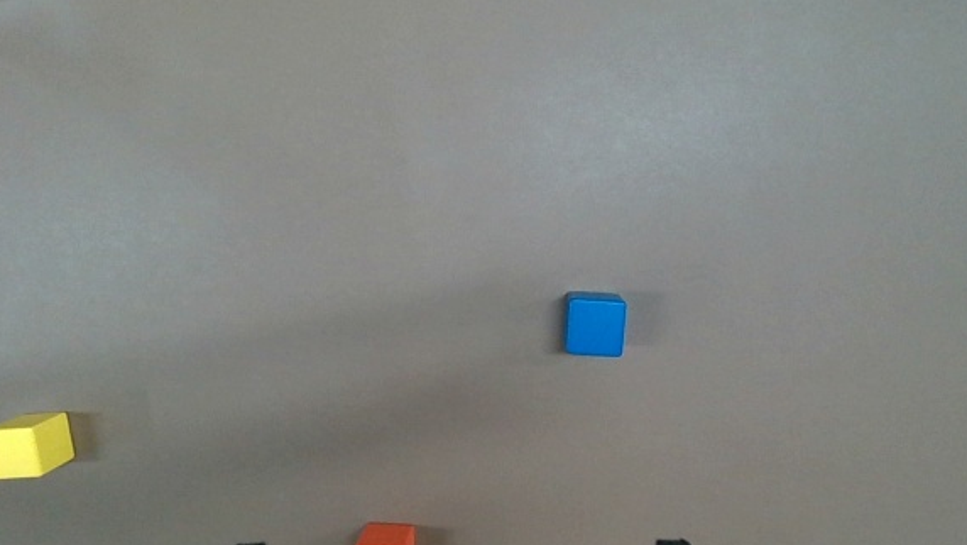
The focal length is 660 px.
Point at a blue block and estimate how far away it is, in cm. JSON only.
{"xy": [594, 315], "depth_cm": 56.7}
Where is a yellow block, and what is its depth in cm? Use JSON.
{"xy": [31, 445], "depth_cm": 60.9}
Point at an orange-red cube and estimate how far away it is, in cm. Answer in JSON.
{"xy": [387, 544], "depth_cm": 62.3}
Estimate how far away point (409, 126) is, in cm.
59.1
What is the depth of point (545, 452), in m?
0.640
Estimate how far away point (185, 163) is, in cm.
60.8
